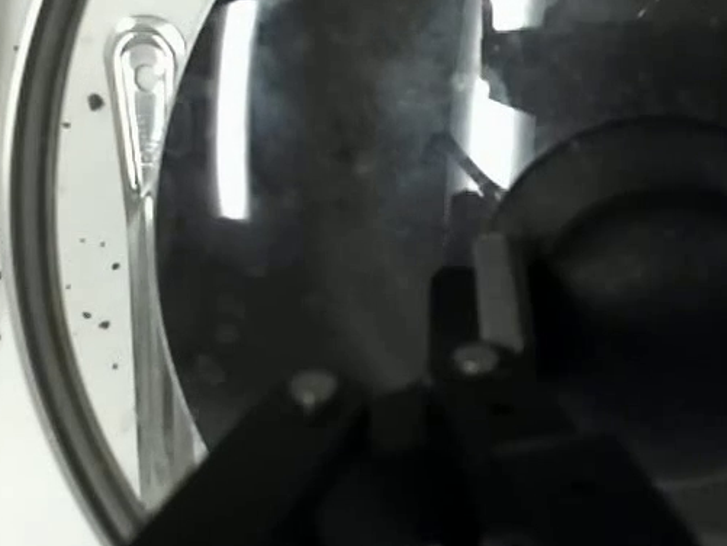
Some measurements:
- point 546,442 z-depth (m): 0.104
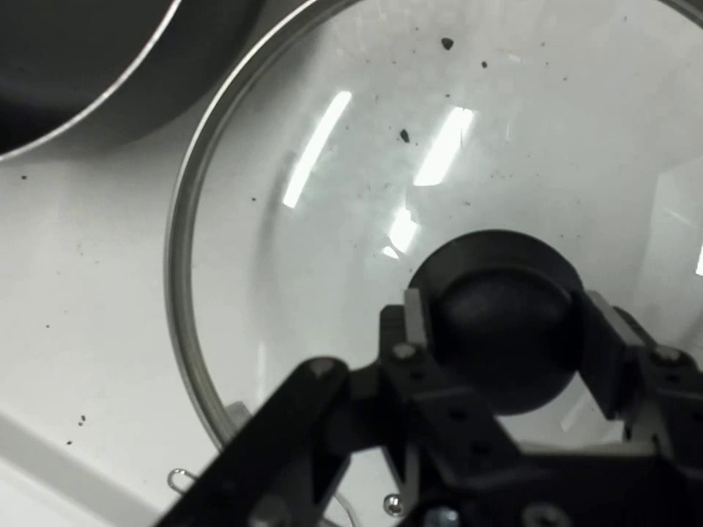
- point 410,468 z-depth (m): 0.109
